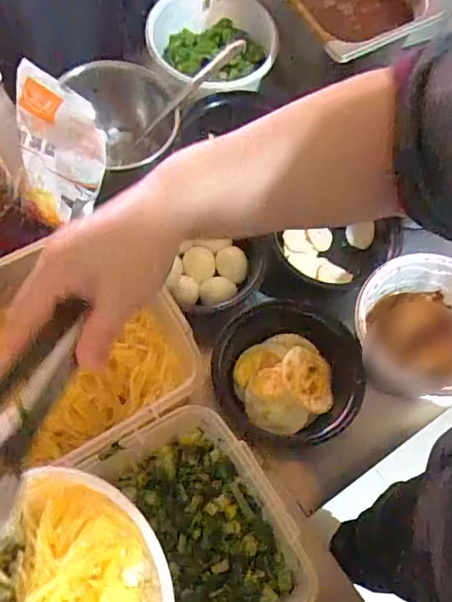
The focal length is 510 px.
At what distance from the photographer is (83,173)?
1.958 ft

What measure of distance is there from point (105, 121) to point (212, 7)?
27.2 cm

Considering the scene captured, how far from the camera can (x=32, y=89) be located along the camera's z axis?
58.6 cm

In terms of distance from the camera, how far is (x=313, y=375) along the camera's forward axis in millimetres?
569

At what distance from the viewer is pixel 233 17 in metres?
0.904

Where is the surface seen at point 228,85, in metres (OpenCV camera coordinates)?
(0.002, -0.269, 0.727)

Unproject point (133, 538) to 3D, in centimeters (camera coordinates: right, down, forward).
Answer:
(-5.9, 15.2, 29.8)

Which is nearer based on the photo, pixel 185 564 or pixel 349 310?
pixel 185 564

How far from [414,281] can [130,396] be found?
1.198ft

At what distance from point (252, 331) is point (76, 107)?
300 millimetres

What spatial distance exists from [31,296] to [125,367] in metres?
0.233

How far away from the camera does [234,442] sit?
0.447 meters

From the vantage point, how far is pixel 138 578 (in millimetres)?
291

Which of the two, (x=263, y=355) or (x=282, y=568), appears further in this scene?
(x=263, y=355)

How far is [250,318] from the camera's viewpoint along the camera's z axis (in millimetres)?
584

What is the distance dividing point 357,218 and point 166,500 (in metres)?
0.300

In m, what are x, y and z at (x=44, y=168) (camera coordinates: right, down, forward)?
(-0.207, -0.142, 0.611)

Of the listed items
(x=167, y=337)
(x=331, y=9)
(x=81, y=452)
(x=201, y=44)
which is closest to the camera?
(x=81, y=452)

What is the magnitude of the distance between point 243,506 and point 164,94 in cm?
52.7

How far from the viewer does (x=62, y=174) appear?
0.605 metres

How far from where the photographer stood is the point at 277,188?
0.355 m

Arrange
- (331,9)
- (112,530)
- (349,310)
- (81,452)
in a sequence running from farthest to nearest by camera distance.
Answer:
(331,9), (349,310), (81,452), (112,530)

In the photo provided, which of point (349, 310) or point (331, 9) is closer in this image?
point (349, 310)
